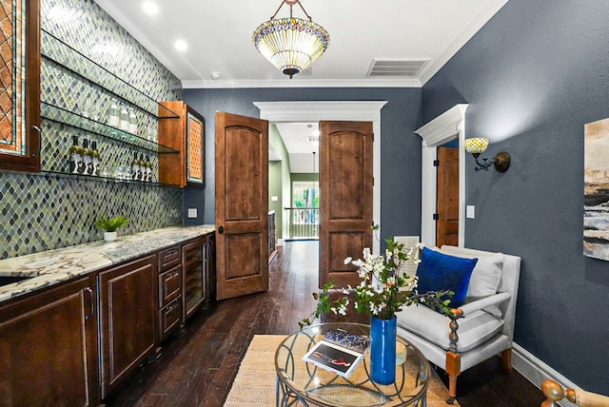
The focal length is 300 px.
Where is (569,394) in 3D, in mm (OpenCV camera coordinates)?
(718, 517, 804)

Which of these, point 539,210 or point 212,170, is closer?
point 539,210

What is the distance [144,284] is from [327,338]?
4.86ft

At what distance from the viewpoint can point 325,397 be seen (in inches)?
51.1

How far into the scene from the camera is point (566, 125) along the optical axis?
1.91 meters

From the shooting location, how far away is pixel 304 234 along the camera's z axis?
998 centimetres

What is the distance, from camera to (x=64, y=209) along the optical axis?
227 centimetres

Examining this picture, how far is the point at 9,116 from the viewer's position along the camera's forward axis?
1.56m

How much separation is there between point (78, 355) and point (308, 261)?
487 centimetres

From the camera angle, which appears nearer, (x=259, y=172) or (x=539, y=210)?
(x=539, y=210)

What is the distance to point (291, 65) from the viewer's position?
7.07ft

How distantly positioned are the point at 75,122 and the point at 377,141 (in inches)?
136

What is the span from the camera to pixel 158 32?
3.13 metres

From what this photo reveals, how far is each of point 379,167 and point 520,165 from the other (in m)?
2.07

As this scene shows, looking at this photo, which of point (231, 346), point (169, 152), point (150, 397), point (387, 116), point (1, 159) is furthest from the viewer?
point (387, 116)

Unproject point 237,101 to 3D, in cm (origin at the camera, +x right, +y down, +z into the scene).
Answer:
(-98, -149, 432)

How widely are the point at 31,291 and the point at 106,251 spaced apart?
788mm

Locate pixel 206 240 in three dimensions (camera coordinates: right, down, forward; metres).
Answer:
(-1.19, 0.44, 3.58)

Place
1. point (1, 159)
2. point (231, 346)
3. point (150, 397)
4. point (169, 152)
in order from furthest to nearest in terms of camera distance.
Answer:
point (169, 152), point (231, 346), point (150, 397), point (1, 159)

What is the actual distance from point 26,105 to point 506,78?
334 centimetres

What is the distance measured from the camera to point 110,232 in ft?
8.53

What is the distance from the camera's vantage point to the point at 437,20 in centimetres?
288
